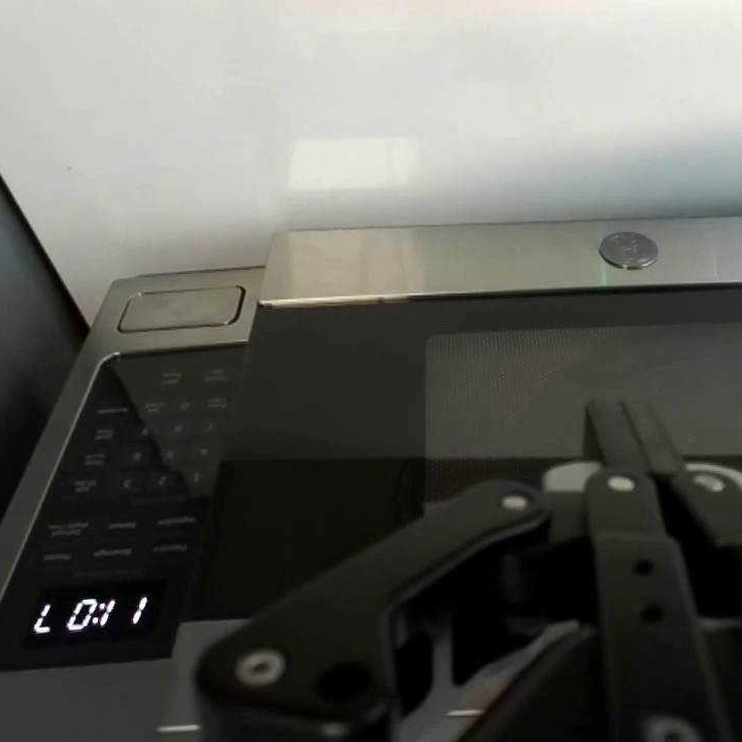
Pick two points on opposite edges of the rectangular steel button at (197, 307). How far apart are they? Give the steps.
True size ≈ 6.4 cm
Endpoints: (124, 313), (240, 305)
Size in the image = √((240 − 124)² + (313 − 305)²) = 116 px
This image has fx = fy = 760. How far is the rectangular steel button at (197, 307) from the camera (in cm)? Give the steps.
Depth = focal length × true size / size in the image = 760 × 6.4 / 116 = 41.9 cm
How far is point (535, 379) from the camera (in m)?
0.36
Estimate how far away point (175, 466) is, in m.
0.35
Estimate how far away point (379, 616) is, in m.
0.09
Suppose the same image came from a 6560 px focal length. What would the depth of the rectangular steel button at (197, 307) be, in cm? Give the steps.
Depth = focal length × true size / size in the image = 6560 × 6.4 / 116 = 361.9 cm
